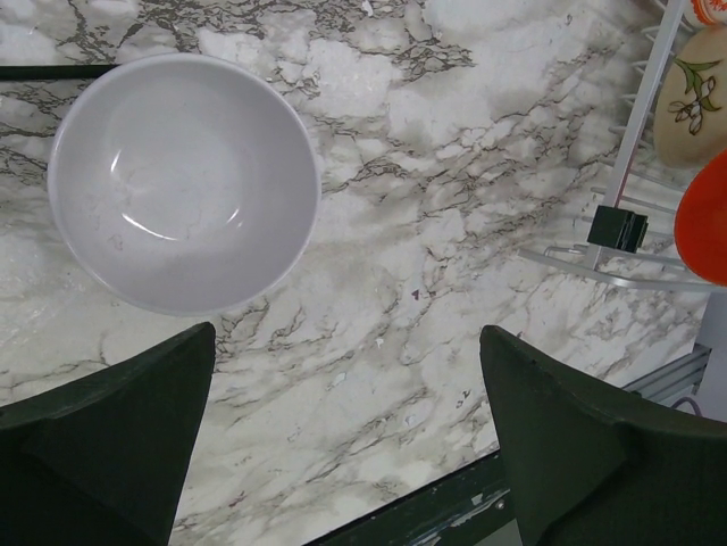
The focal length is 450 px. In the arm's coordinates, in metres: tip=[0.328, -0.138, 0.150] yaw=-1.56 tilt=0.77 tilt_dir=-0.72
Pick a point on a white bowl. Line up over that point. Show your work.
White bowl: pixel (185, 182)
Spot straight below the gripper: (249, 263)
Error right in the picture ≈ -0.021 m
Error up in the picture ≈ 0.040 m
Picture right, in the arm's axes = (cos(yaw), sin(yaw)) = (cos(-1.56), sin(-1.56)) = (0.011, -1.000)
Picture up, in the arm's axes = (-sin(yaw), cos(yaw)) = (1.000, 0.011)
Move = error right × picture right + error up × picture up = -0.021 × (0.011, -1.000) + 0.040 × (1.000, 0.011) = (0.040, 0.021) m
Goal = tip + move = (0.328, -0.138) + (0.040, 0.021) = (0.368, -0.117) m
Distance to move = √(0.040² + 0.021²) = 0.045 m
Lined up before the move (within 0.02 m)? 0.045 ≥ 0.02, so no
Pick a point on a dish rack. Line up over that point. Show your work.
Dish rack: pixel (594, 261)
Spot straight below the gripper: (249, 263)
Error right in the picture ≈ 0.261 m
Error up in the picture ≈ -0.032 m
Picture right, in the arm's axes = (cos(yaw), sin(yaw)) = (cos(-1.56), sin(-1.56)) = (0.011, -1.000)
Picture up, in the arm's axes = (-sin(yaw), cos(yaw)) = (1.000, 0.011)
Move = error right × picture right + error up × picture up = 0.261 × (0.011, -1.000) + (-0.032) × (1.000, 0.011) = (-0.029, -0.261) m
Goal = tip + move = (0.328, -0.138) + (-0.029, -0.261) = (0.299, -0.399) m
Distance to move = √((-0.029)² + (-0.261)²) = 0.263 m
Lined up before the move (within 0.02 m)? 0.263 ≥ 0.02, so no
